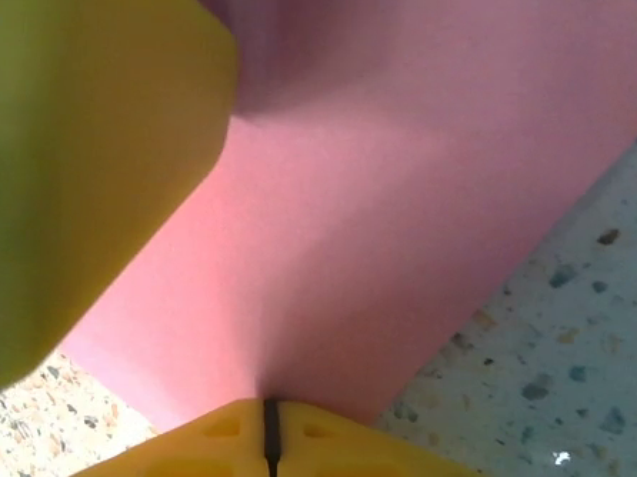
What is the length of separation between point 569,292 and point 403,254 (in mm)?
21

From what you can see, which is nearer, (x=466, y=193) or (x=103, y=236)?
(x=103, y=236)

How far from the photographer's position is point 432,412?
0.084m

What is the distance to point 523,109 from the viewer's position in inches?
2.59

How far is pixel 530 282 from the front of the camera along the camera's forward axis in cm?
7.3

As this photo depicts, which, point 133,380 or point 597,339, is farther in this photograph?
point 133,380

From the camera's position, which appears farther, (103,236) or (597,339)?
(597,339)

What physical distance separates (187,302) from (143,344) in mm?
14

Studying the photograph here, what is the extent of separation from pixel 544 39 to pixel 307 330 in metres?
0.049

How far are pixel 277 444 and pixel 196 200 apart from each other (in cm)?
3.7

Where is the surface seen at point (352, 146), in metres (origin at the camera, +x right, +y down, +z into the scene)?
(0.004, -0.012, 0.073)

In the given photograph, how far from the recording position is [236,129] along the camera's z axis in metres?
0.078

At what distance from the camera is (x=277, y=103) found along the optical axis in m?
0.074

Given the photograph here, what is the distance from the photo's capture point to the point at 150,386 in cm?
9.9

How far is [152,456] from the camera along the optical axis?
0.070m

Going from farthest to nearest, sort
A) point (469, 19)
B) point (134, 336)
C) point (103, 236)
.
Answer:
point (134, 336)
point (469, 19)
point (103, 236)

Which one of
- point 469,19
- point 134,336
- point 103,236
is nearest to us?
point 103,236

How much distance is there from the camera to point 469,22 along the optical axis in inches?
2.54

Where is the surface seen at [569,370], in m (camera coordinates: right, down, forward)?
(0.032, 0.017, 0.075)

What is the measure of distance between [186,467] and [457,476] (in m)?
0.033

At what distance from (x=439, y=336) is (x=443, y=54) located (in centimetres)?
3.7

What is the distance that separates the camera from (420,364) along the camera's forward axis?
0.266 ft

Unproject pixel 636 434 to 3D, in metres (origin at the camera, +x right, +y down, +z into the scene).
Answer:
(0.040, 0.025, 0.075)
